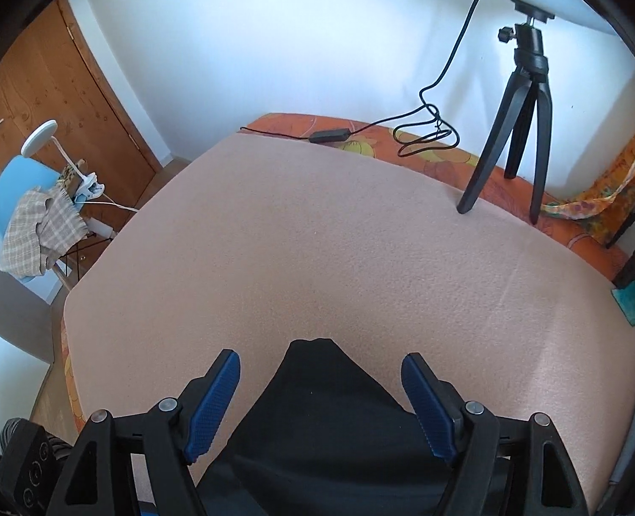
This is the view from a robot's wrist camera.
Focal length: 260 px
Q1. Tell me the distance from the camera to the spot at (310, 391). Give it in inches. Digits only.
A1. 6.9

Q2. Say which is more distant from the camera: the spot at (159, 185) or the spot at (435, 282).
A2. spot at (159, 185)

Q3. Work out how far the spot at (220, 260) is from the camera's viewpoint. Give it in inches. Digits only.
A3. 10.9

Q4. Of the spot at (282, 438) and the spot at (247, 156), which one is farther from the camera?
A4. spot at (247, 156)

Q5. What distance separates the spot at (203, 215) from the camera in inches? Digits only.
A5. 13.2

